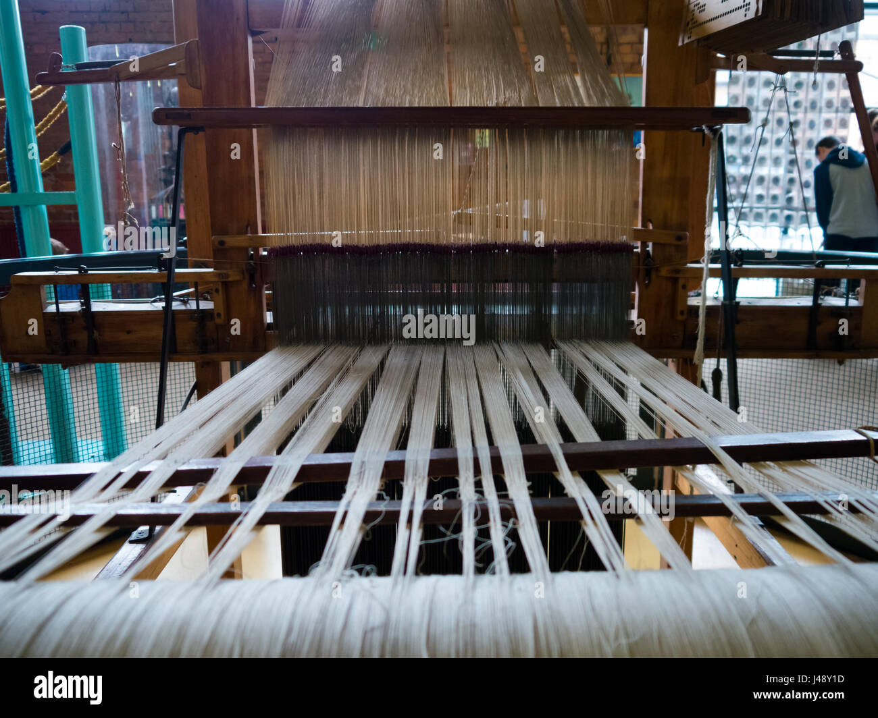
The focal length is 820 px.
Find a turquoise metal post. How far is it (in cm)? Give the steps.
Location: (91, 225)
Opposite edges: (70, 25), (113, 457)
Span in the image = √((113 - 70)² + (457 - 25)²) = 434 px
Physical span ≈ 151.7 cm
Depth = focal length × physical span / span in the image = 820 × 151.7 / 434 = 286.6 cm
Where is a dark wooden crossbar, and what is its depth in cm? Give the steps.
Location: (456, 119)
Opposite edges: (152, 115), (745, 119)
Span in the image = √((745 - 152)² + (119 - 115)²) = 593 px
Physical span ≈ 107.2 cm
Depth = focal length × physical span / span in the image = 820 × 107.2 / 593 = 148.2 cm
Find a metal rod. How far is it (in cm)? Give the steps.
Location: (171, 272)
Opposite edges: (158, 428), (182, 127)
Span in the image = √((182 - 158)² + (428 - 127)²) = 302 px
Physical span ≈ 55.1 cm
Depth = focal length × physical span / span in the image = 820 × 55.1 / 302 = 149.6 cm
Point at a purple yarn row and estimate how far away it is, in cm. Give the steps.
Location: (452, 250)
Opposite edges: (268, 252), (631, 247)
Span in the image = √((631 - 268)² + (252 - 247)²) = 363 px
Physical span ≈ 71.7 cm
Depth = focal length × physical span / span in the image = 820 × 71.7 / 363 = 162.0 cm
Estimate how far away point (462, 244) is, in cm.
161.3
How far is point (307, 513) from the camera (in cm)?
98.4
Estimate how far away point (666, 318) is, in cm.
182.2
